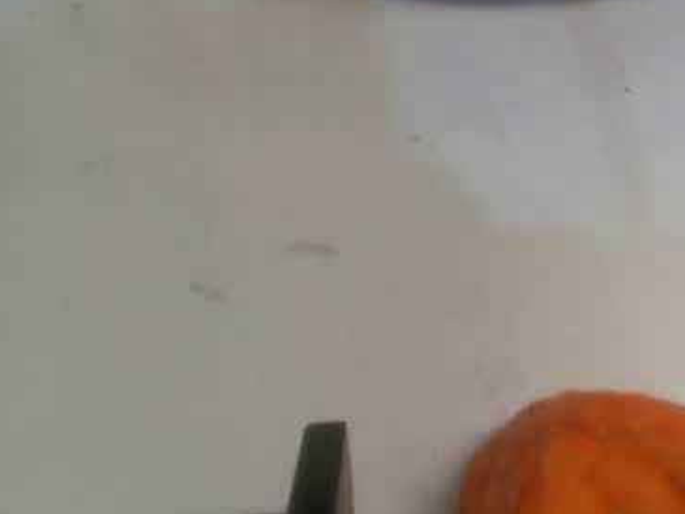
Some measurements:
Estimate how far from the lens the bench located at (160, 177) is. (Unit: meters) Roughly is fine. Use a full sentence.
The depth of the bench located at (160, 177) is 0.26 m.
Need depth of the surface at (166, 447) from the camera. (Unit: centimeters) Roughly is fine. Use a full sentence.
Relative to the camera, the surface at (166, 447) sits at a depth of 24 cm.
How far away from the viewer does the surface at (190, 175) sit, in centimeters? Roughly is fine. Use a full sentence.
The distance between the lens and the surface at (190, 175) is 26 cm.
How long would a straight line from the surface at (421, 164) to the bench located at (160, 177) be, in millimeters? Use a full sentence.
As the crow flies, the surface at (421, 164) to the bench located at (160, 177) is 60 mm.
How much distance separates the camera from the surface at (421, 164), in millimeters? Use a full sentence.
The surface at (421, 164) appears at a camera distance of 262 mm.
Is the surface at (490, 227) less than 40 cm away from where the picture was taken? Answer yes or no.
yes
